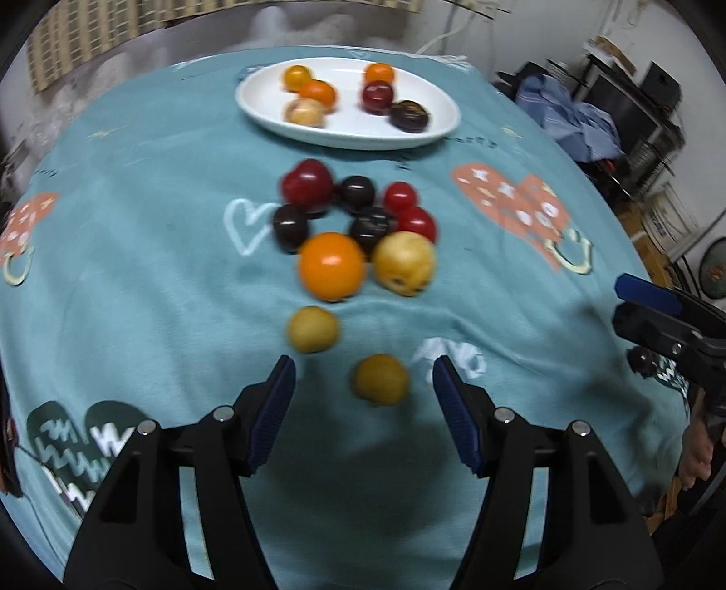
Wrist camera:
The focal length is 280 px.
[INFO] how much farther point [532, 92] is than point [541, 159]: 0.436 metres.
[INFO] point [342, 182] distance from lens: 0.188 metres.
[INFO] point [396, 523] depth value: 0.111 metres.
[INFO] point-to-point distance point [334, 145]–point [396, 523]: 0.276 metres.
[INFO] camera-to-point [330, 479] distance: 0.120 metres.
